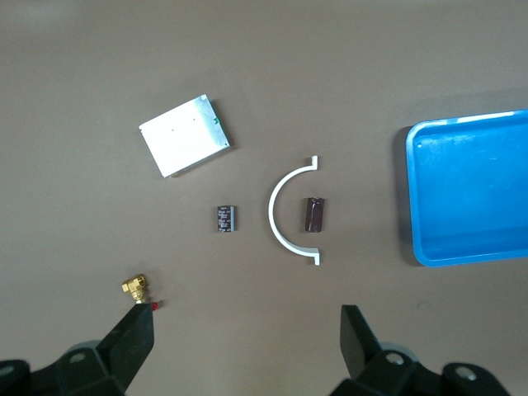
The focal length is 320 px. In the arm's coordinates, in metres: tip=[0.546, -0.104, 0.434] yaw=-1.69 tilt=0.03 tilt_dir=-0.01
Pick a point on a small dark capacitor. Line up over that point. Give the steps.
Small dark capacitor: pixel (316, 204)
Spot straight below the gripper: (262, 220)
Error right in the picture ~ 0.098 m
Error up in the picture ~ 0.032 m
Picture right, in the arm's axes = (cos(yaw), sin(yaw)) = (cos(-1.69), sin(-1.69)) = (-0.119, -0.993)
Picture up, in the arm's axes = (-sin(yaw), cos(yaw)) = (0.993, -0.119)
Move = error right * picture right + error up * picture up = 0.098 * (-0.119, -0.993) + 0.032 * (0.993, -0.119) = (0.020, -0.101) m
New position = tip + move = (0.546, -0.104) + (0.020, -0.101) = (0.566, -0.205) m
Length of the move = sqrt(0.020**2 + (-0.101)**2) = 0.103 m
Lined up already (within 0.02 m)? 0.103 >= 0.02, so no
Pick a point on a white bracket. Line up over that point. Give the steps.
White bracket: pixel (310, 252)
Spot straight below the gripper: (262, 220)
Error right in the picture ~ 0.088 m
Error up in the picture ~ -0.057 m
Picture right, in the arm's axes = (cos(yaw), sin(yaw)) = (cos(-1.69), sin(-1.69)) = (-0.119, -0.993)
Picture up, in the arm's axes = (-sin(yaw), cos(yaw)) = (0.993, -0.119)
Move = error right * picture right + error up * picture up = 0.088 * (-0.119, -0.993) + (-0.057) * (0.993, -0.119) = (-0.067, -0.081) m
New position = tip + move = (0.546, -0.104) + (-0.067, -0.081) = (0.479, -0.185) m
Length of the move = sqrt((-0.067)**2 + (-0.081)**2) = 0.105 m
Lined up already (within 0.02 m)? 0.105 >= 0.02, so no
